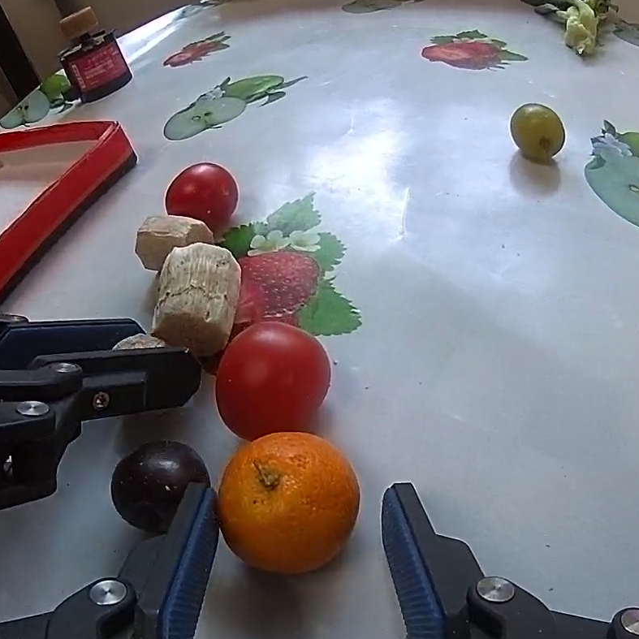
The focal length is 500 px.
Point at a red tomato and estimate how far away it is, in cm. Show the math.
Pixel: (273, 375)
Endpoints: (215, 387), (330, 368)
Apparent size = √((330 - 215)² + (387 - 368)²) = 117 px
Actual size ≈ 3.2 cm
Distance from the camera = focal length × actual size / apparent size = 500 × 3.2 / 117 = 13.7 cm
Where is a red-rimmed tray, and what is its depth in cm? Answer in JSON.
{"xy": [15, 192], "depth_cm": 31.0}
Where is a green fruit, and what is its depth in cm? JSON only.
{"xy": [534, 126], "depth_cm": 18.4}
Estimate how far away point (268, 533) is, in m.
0.107
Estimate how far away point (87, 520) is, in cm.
14.7
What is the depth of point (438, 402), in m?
0.143
